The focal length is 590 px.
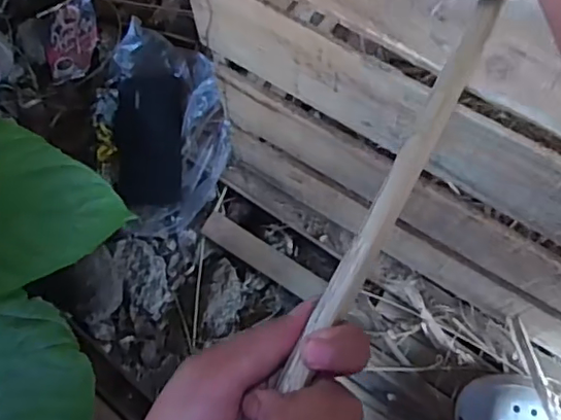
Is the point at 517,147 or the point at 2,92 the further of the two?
the point at 2,92

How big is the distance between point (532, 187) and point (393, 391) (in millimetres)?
342

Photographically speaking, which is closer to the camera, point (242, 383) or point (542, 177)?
point (242, 383)

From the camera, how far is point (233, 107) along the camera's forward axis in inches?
21.47

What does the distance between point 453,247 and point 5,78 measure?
58.4 cm

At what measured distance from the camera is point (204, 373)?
0.793ft

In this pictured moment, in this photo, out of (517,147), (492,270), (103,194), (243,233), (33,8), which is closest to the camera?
(517,147)

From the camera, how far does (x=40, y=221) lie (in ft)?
1.268

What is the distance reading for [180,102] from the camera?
28.04 inches

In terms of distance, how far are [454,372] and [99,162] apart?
47.2cm

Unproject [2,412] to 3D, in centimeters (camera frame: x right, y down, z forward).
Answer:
(-18.9, 13.8, 40.3)

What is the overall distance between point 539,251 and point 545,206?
0.224 feet

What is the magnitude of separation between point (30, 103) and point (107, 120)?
117mm

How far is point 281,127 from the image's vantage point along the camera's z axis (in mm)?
524

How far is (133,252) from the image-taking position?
27.19 inches

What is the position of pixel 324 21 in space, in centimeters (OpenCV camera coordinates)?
(2.6, -11.4, 35.0)

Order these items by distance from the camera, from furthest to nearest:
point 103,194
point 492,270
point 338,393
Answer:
point 492,270, point 103,194, point 338,393

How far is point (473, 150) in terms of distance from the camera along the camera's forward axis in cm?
36.9

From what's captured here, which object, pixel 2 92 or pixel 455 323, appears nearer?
pixel 455 323

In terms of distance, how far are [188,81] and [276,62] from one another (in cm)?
33.0

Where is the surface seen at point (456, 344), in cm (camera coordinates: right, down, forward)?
(18.7, 14.3, 63.3)

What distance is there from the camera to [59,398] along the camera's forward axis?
422 mm

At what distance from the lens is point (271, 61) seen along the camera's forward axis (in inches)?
16.52
